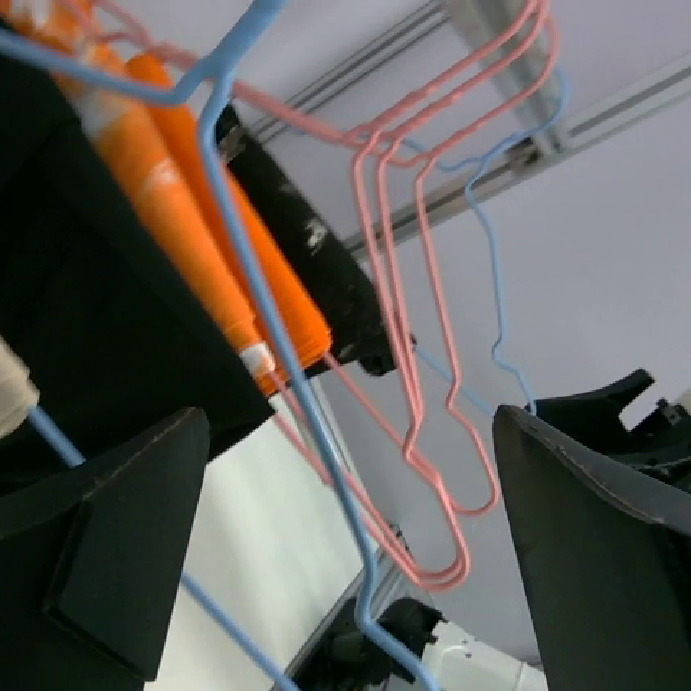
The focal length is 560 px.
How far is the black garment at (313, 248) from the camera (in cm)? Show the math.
Actual size ≈ 25.6 cm
Endpoints: (246, 128), (383, 373)
Size in pixels = sqrt((383 - 246)^2 + (373 - 128)^2) = 281 px
Depth = focal length * actual size / size in pixels = 560 * 25.6 / 281 = 51.0 cm
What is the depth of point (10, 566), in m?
0.064
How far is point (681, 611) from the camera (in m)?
0.062
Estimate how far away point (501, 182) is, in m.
0.686
